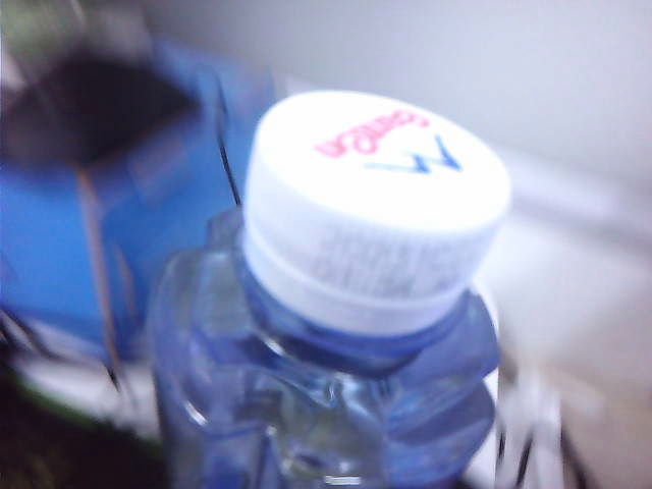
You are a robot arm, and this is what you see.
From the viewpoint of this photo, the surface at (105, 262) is 233 millimeters away.
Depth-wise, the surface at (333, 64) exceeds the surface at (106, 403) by 117 millimeters.
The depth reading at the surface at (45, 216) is 225 millimeters.
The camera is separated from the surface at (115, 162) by 227 millimeters.
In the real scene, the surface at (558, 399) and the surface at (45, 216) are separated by 379 millimeters, point to point.
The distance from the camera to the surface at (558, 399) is 374 millimeters.
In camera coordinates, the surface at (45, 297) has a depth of 261 millimeters.
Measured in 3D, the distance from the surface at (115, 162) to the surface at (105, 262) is 50 millimeters.
